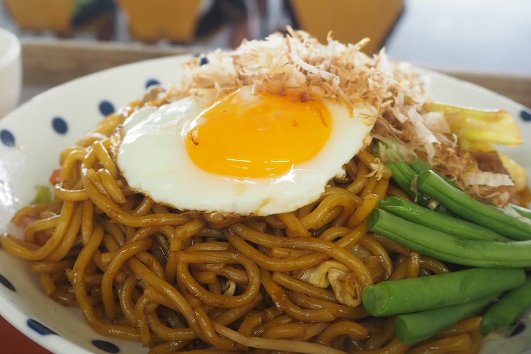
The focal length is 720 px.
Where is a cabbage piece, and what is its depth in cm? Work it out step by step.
Pixel: (478, 124)
Opposite edges: (425, 108), (520, 137)
Span in pixels = sqrt((520 - 425)^2 + (137 - 108)^2) = 99 px
Actual span ≈ 4.1 cm
Depth = focal length * actual span / span in pixels = 720 * 4.1 / 99 = 29.8 cm
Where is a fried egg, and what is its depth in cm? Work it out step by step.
Pixel: (240, 150)
Opposite edges: (116, 161), (364, 138)
Span in pixels = sqrt((364 - 116)^2 + (161 - 138)^2) = 249 px
Actual span ≈ 9.1 cm
Depth = focal length * actual span / span in pixels = 720 * 9.1 / 249 = 26.3 cm
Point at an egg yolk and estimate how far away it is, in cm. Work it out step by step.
Pixel: (256, 134)
Opposite edges: (186, 143), (330, 125)
Span in pixels = sqrt((330 - 186)^2 + (143 - 125)^2) = 145 px
Actual span ≈ 5.3 cm
Depth = focal length * actual span / span in pixels = 720 * 5.3 / 145 = 26.3 cm
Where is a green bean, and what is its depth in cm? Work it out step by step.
Pixel: (438, 290)
Opposite edges: (362, 303), (525, 275)
Span in pixels = sqrt((525 - 362)^2 + (303 - 275)^2) = 165 px
Actual span ≈ 5.4 cm
Depth = focal length * actual span / span in pixels = 720 * 5.4 / 165 = 23.6 cm
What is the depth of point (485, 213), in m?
0.256
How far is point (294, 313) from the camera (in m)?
0.251
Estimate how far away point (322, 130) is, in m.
0.268
